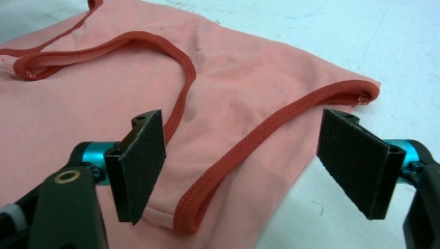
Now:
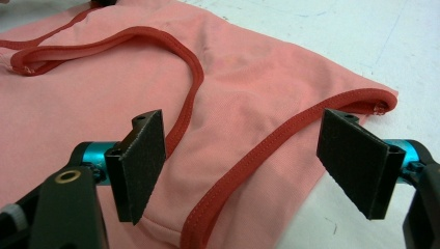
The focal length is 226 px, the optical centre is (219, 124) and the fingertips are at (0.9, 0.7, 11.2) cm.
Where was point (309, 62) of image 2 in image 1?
[296, 59]
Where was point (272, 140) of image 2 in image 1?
[261, 131]
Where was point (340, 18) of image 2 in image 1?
[328, 18]
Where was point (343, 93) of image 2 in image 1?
[328, 85]
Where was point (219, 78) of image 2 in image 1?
[210, 76]
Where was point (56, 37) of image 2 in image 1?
[56, 44]
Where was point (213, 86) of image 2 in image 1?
[204, 83]
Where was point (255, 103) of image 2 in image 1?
[245, 97]
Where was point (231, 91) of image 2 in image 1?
[222, 87]
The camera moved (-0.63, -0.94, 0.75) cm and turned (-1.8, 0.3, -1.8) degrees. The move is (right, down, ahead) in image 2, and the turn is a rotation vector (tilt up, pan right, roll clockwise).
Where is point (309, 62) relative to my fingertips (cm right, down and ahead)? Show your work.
Match in image 1: (296, 59)
Lens distortion: small
Without the rotation = (296, 59) rotated by (1.8, -0.3, 1.8) degrees = (298, 54)
Shift in x = 298 − 309 = -11 px
Pixels from centre = 298 − 219 = 79 px
Depth = (focal length × move right − pixels from centre × move ahead) ÷ shift = (226 × (-0.63) − 79 × 0.75) ÷ (-11) = (-142.38 − 59.25) ÷ (-11) = -201.63 ÷ (-11) = 18.3 cm
Right of the camera = (x − centre x) × depth ÷ focal length = (309 − 219) × 18.3 ÷ 226 = 7.3 cm
Down from the camera = (y − centre y) × depth ÷ focal length = (62 − 124) × 18.3 ÷ 226 = -5.0 cm
From the fingertips = (right, down, depth) − fingertips = (7.3, -5.0, 18.3) − (0.9, 0.7, 11.2) = (6.4, -5.7, 7.1) cm
Would closing now pinch that exact spot? no
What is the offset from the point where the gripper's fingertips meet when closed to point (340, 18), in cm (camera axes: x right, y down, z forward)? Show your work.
Match in image 1: (328, 18)
Lens distortion: small
Without the rotation = (328, 18) rotated by (1.8, -0.3, 1.8) degrees = (332, 13)
Shift in x = 332 − 340 = -8 px, too small to triangulate
Depth ≈ 25.6 cm
Right of the camera ≈ 13.9 cm
Down from the camera ≈ -12.1 cm
From the fingertips = (right, down, depth) − fingertips = (13.9, -12.1, 25.6) − (0.9, 0.7, 11.2) = (13.0, -12.8, 14.4) cm
Would closing now pinch that exact spot? no
